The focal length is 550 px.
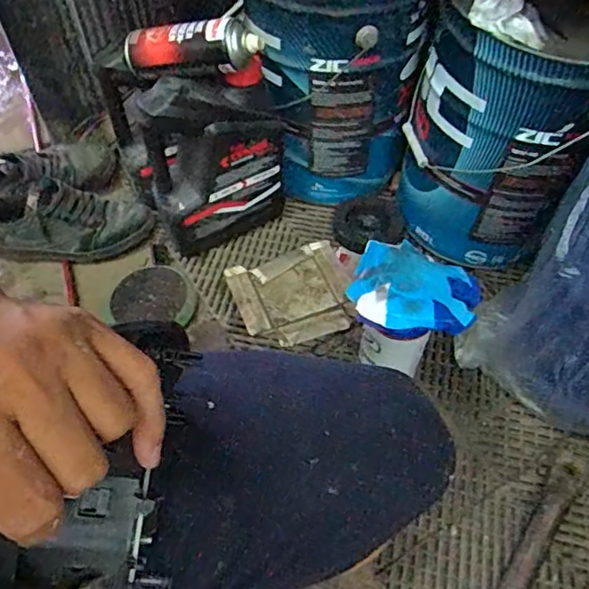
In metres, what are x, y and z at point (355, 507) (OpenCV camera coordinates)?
(0.044, 0.154, 0.398)

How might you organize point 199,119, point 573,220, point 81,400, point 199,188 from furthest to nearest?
point 199,188 > point 199,119 > point 573,220 > point 81,400

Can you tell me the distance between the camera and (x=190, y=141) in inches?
30.58

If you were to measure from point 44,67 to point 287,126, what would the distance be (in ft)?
1.517

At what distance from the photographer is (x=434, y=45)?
74.5 cm

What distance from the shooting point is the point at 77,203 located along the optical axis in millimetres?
901

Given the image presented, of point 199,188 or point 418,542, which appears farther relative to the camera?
point 199,188

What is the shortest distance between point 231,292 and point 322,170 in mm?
256

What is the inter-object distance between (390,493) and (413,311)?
0.230m

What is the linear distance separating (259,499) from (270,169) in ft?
1.927

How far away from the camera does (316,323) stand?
0.846 metres

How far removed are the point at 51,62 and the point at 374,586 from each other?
0.961 m

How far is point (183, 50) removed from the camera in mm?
719

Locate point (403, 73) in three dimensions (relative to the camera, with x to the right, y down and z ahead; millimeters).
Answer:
(161, -326, 811)

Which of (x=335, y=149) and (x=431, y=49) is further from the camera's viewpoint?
(x=335, y=149)

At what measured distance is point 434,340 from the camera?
2.640 feet

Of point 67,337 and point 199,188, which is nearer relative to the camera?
point 67,337

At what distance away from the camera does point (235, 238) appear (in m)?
0.943

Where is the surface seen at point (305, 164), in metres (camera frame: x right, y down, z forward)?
(0.019, -0.217, 0.918)

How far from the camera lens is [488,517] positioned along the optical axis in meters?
0.680

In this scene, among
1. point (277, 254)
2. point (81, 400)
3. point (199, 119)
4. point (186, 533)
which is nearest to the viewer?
point (81, 400)

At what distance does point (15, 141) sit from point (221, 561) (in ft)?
3.612

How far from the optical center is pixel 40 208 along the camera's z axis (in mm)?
881
